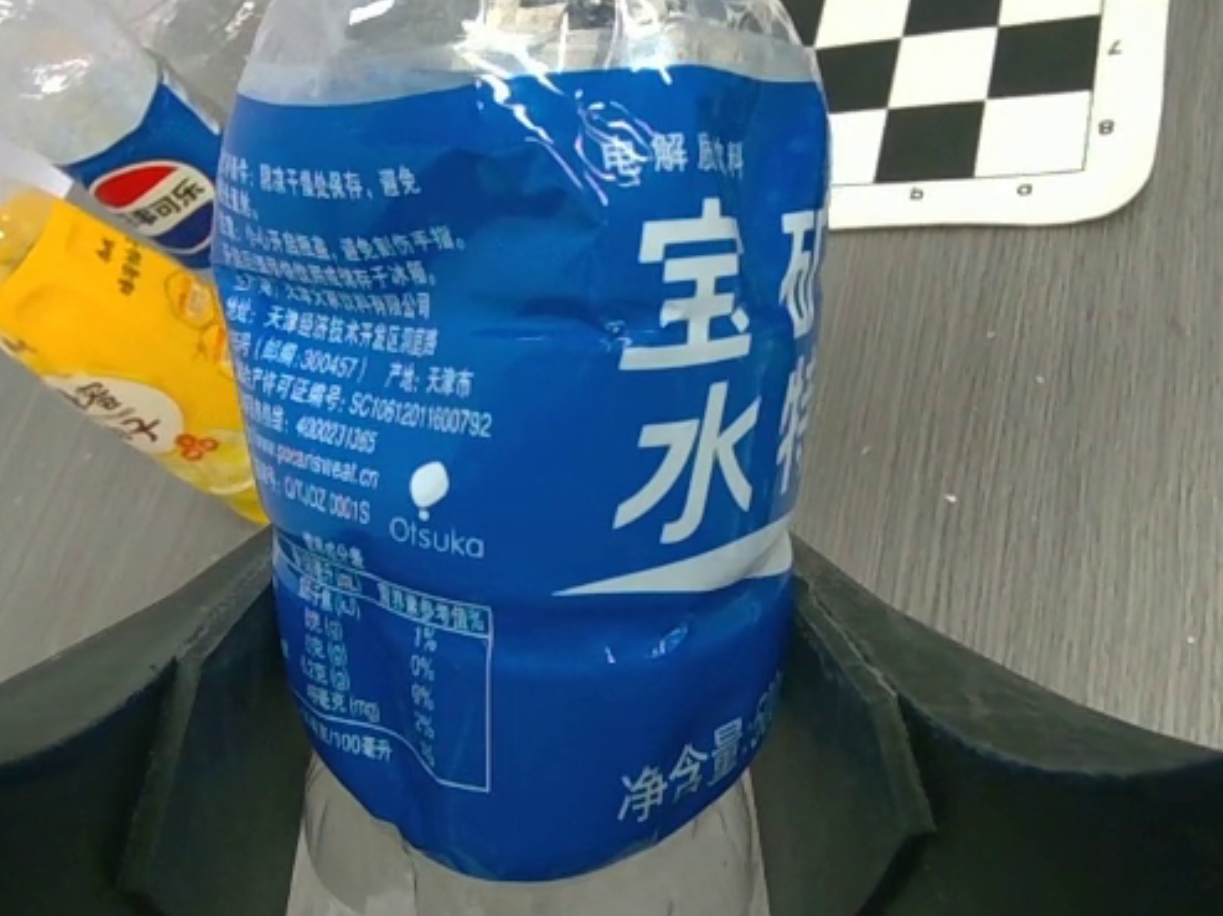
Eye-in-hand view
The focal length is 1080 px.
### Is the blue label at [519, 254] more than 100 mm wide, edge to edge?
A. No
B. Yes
A. No

